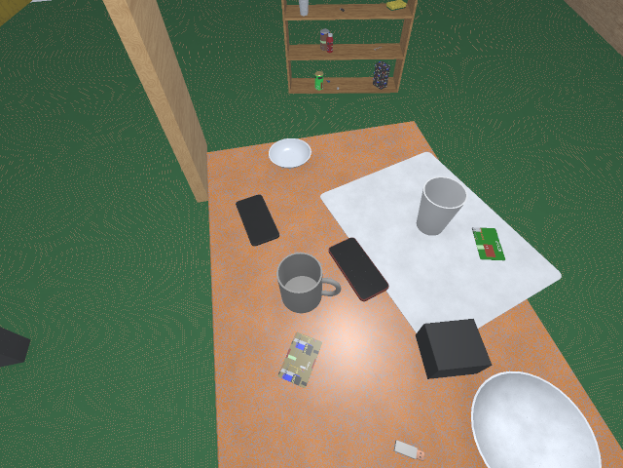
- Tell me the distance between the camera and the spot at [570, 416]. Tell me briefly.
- 50.7 cm from the camera.
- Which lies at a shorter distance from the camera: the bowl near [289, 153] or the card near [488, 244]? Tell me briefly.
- The card is in front.
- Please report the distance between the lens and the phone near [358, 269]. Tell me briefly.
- Roughly 68.7 cm.
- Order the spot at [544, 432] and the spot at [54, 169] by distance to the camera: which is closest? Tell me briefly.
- I'd say the spot at [544, 432].
